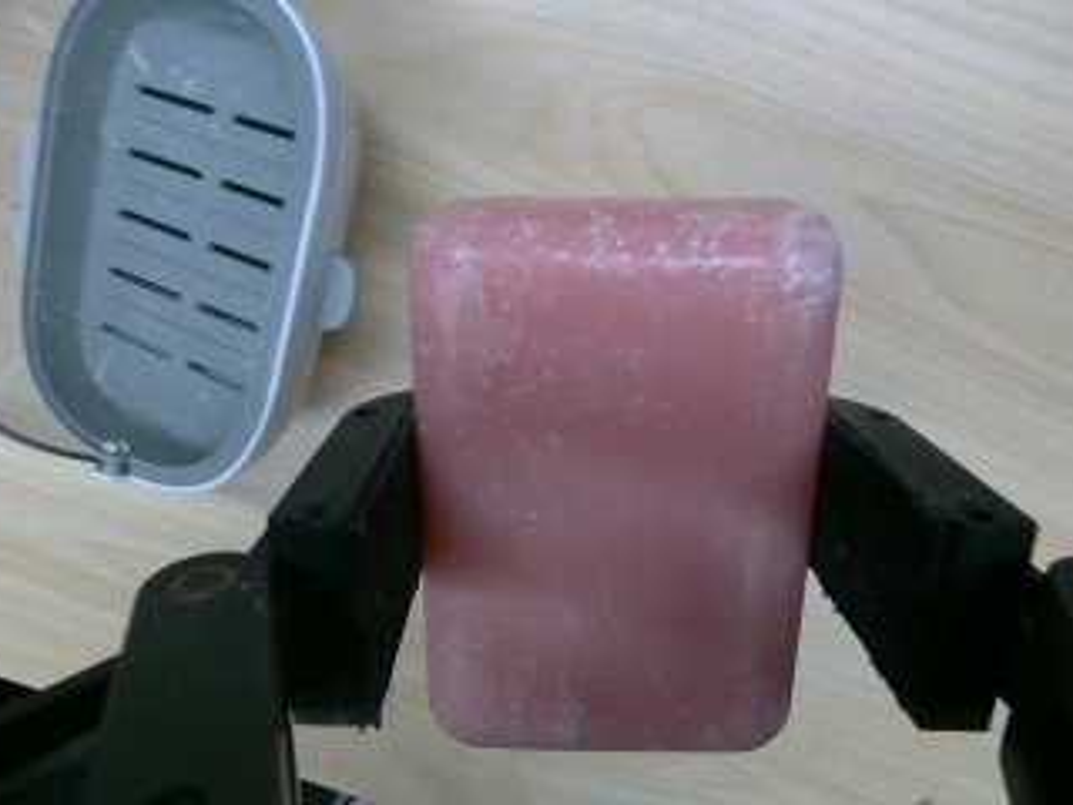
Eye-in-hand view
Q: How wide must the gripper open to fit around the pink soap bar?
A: 4.6 cm.
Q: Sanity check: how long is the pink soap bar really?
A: 6.5 cm.
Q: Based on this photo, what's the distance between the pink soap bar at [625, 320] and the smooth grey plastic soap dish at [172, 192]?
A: 16.5 cm.
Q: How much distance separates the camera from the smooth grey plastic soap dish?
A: 19.3 cm.
